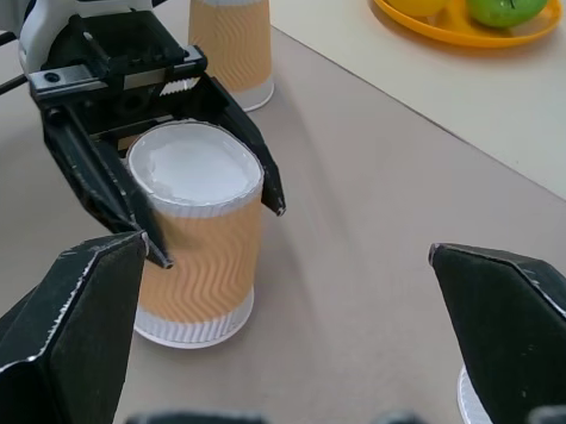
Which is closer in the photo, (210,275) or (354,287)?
(210,275)

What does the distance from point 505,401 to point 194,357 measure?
0.619ft

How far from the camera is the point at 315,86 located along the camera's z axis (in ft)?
1.386

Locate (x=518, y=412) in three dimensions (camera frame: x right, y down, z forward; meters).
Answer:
(0.037, 0.032, 0.075)

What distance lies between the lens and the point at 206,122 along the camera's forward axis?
22.8 cm

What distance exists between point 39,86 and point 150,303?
105 millimetres

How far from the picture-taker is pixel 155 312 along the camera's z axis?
0.220 metres

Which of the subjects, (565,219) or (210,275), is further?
(565,219)

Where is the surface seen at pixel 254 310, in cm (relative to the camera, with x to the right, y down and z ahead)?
(-1.7, 5.6, 26.6)

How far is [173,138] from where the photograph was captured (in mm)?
204

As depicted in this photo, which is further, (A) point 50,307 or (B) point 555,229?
(B) point 555,229

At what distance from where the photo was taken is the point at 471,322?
0.090 metres

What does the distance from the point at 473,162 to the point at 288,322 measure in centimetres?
20.9

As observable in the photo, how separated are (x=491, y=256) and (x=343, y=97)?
0.349m

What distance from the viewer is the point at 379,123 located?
395mm

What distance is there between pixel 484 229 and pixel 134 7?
0.852ft

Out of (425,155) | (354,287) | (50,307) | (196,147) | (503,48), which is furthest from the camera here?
(503,48)

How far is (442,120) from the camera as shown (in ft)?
1.316

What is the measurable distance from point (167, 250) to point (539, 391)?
143mm

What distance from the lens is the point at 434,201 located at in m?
0.341

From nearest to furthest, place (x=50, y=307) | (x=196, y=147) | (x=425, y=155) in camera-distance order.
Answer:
(x=50, y=307) < (x=196, y=147) < (x=425, y=155)

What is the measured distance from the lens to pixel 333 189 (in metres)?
0.337

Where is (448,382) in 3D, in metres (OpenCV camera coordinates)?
(0.088, 0.091, 0.251)
